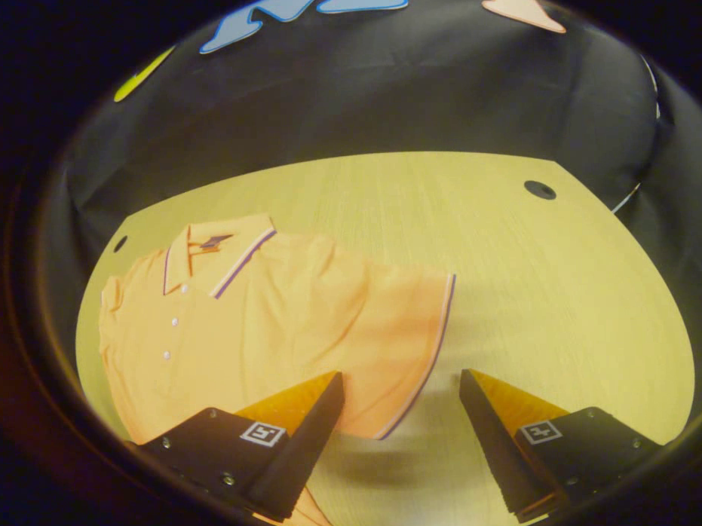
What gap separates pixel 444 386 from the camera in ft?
0.400

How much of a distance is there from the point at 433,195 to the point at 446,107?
0.723 ft

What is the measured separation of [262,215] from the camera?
29.6cm

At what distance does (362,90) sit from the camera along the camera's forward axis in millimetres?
303

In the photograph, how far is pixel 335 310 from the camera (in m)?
0.179

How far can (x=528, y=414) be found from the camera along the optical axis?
6.2 centimetres

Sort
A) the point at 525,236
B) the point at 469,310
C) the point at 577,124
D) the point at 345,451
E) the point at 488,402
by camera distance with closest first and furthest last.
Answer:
the point at 488,402 < the point at 345,451 < the point at 469,310 < the point at 525,236 < the point at 577,124

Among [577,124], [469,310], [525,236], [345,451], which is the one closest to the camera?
[345,451]

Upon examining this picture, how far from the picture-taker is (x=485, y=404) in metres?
0.082

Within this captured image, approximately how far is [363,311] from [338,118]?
1.206 feet

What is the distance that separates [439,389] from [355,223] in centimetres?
19.3

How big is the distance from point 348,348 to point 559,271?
0.640 feet

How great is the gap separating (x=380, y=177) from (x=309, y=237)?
0.154m

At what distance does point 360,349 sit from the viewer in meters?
0.152

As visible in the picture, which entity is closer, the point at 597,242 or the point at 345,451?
the point at 345,451

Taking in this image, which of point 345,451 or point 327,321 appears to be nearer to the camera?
point 345,451

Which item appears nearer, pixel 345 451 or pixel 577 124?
pixel 345 451

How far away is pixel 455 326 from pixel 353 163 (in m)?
0.336

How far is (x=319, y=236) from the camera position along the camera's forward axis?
0.247 m

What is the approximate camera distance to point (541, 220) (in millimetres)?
209

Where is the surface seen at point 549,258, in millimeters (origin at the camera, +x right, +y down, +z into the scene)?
(182, -6, 170)

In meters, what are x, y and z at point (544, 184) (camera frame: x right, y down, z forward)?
(0.283, -0.144, 0.263)

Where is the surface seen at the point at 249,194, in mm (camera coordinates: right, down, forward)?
(-172, -126, 361)
